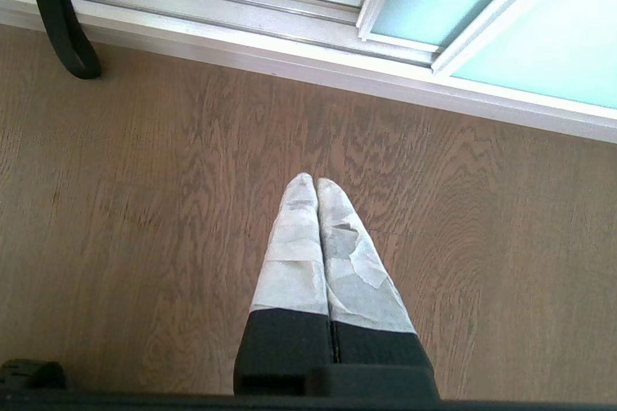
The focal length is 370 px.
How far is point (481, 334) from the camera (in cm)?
62.8
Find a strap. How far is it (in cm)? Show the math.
Pixel: (68, 39)
Endpoints: (52, 45), (82, 31)
Apparent span = √((82 − 52)² + (45 − 31)²) = 33 px
Real span ≈ 5.0 cm
Depth = focal length × real span ÷ apparent span = 370 × 5.0 ÷ 33 = 56.1 cm
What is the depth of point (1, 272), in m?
0.60
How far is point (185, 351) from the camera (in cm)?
60.3
